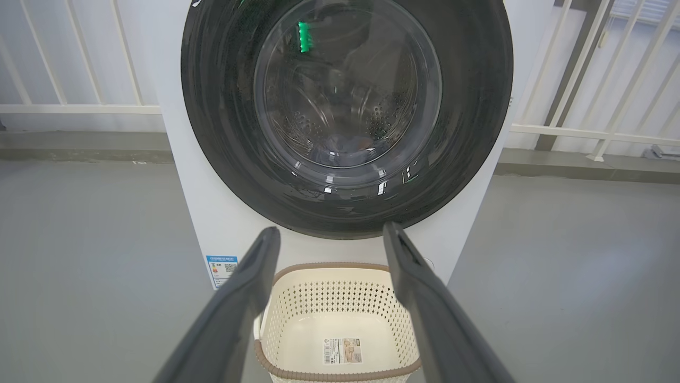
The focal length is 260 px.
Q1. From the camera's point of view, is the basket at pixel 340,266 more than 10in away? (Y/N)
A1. Y

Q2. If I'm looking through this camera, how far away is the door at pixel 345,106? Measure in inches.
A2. ~17.2in

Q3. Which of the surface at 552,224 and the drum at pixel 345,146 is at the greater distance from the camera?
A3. the surface at 552,224

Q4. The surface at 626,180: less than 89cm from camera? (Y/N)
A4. N

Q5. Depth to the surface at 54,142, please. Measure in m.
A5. ~1.078m

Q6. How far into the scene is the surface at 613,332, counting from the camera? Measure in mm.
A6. ~553mm

